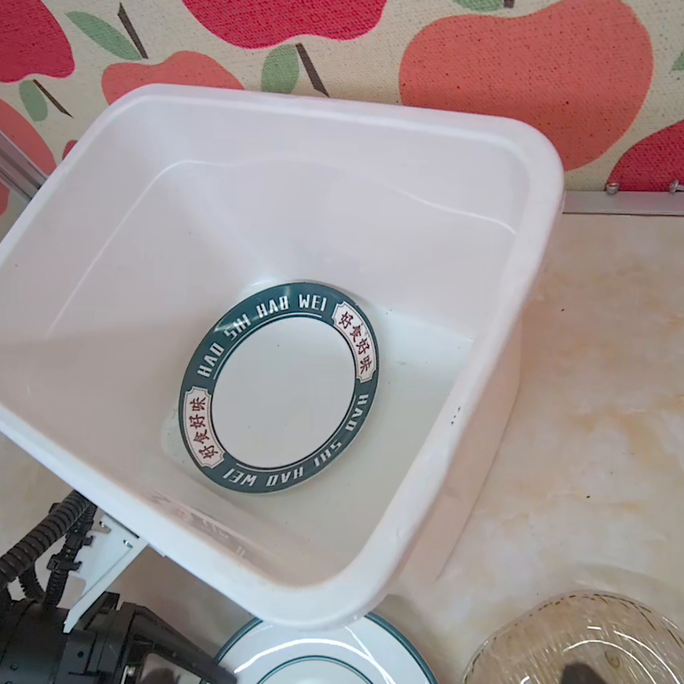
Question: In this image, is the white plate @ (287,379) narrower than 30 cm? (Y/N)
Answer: Y.

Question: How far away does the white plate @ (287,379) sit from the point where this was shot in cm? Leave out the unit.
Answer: 43

